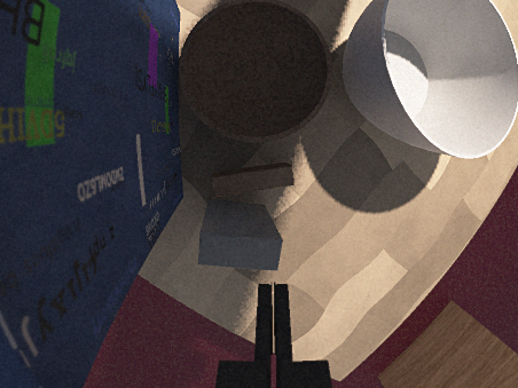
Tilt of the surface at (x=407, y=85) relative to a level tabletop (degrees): 0
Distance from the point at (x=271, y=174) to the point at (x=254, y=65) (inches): 3.3
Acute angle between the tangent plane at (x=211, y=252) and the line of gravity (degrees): 90
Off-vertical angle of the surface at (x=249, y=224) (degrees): 0
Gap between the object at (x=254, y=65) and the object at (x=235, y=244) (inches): 1.9
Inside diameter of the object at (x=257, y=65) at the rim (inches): 3.6
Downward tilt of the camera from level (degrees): 76
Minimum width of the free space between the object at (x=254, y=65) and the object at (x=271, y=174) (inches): 0.8
